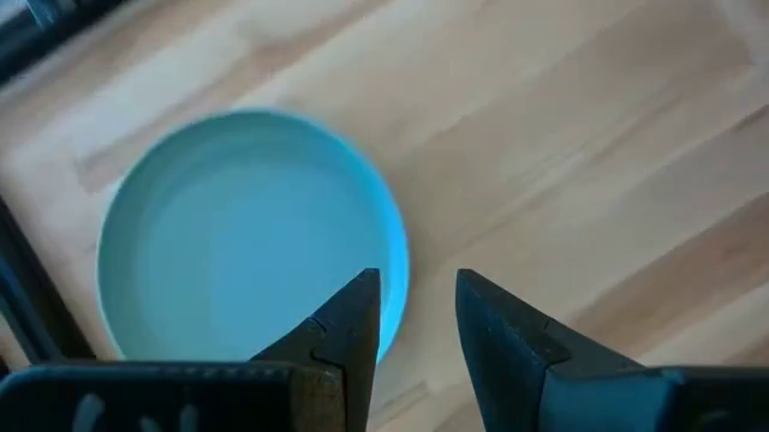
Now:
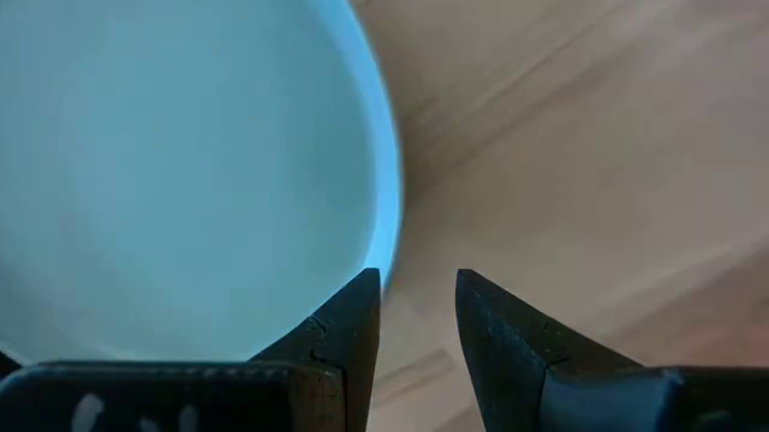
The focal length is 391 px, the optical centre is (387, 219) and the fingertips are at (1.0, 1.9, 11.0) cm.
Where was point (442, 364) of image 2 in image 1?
[422, 392]
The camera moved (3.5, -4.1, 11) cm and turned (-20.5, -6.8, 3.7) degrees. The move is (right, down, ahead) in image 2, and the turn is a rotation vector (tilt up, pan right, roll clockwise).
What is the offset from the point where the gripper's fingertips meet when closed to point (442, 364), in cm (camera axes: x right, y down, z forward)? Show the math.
In image 1: (422, 392)
Lens distortion: small
Corrected for the turn = (422, 392) rotated by (20.5, 6.8, -3.7) degrees = (471, 240)
Parallax in y = 240 - 364 = -124 px
Pixels from centre = 240 - 219 = 21 px
Depth = (focal length × move down - pixels from centre × move ahead) / parallax = (391 × (-4.1) - 21 × 11) / (-124) = (-1603.1 - 231) / (-124) = -1834.1 / (-124) = 14.8 cm
Right of the camera = (x - centre x) × depth / focal length = (442 - 387) × 14.8 / 391 = 2.1 cm
Down from the camera = (y - centre y) × depth / focal length = (364 - 219) × 14.8 / 391 = 5.5 cm
From the fingertips = (right, down, depth) - fingertips = (2.1, 5.5, 14.8) - (1.0, 1.9, 11.0) = (1.1, 3.6, 3.8) cm
Between the fingers? no
